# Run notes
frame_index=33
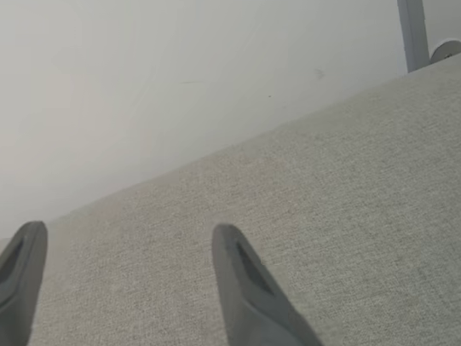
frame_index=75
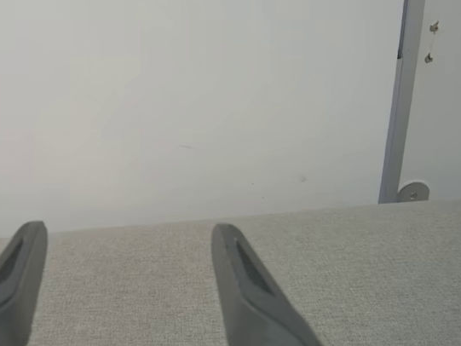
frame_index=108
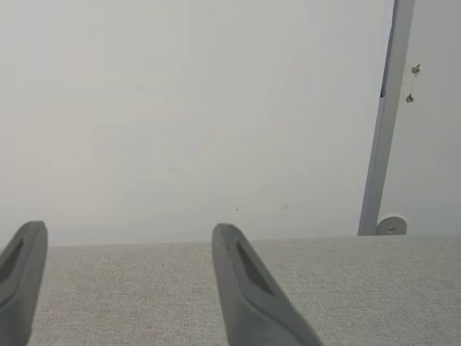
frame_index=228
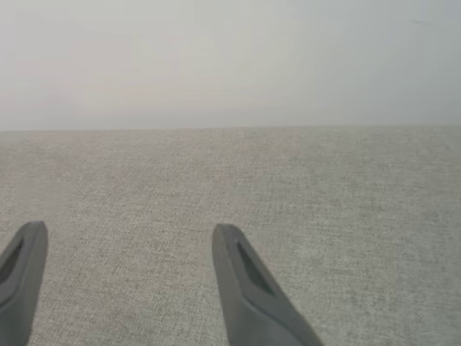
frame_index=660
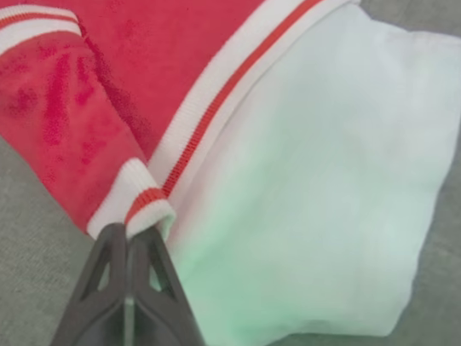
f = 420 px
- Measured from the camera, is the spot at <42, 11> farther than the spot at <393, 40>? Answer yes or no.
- no
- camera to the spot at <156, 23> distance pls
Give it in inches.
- 6.5 inches
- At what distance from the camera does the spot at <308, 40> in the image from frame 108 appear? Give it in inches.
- 20.4 inches
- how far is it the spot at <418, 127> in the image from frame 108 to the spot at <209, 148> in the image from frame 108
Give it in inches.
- 11.1 inches
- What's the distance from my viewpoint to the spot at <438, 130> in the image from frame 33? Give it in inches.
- 12.7 inches
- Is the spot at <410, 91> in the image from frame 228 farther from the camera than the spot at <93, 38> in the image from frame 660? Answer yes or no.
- yes
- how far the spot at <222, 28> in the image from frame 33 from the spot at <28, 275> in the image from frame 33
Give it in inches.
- 17.9 inches
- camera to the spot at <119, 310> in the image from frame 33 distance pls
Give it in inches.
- 11.1 inches
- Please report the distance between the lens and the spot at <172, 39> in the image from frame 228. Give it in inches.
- 17.6 inches
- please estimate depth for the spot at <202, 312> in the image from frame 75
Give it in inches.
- 12.0 inches
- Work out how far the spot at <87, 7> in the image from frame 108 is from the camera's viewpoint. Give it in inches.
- 18.0 inches
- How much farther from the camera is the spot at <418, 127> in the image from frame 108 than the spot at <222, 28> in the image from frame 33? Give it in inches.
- 5.2 inches
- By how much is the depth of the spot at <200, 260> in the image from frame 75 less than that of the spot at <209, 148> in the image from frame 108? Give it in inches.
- 7.3 inches
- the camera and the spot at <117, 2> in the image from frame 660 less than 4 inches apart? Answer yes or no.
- no
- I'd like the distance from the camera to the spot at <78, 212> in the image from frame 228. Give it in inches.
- 9.6 inches
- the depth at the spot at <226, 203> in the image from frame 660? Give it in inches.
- 5.2 inches
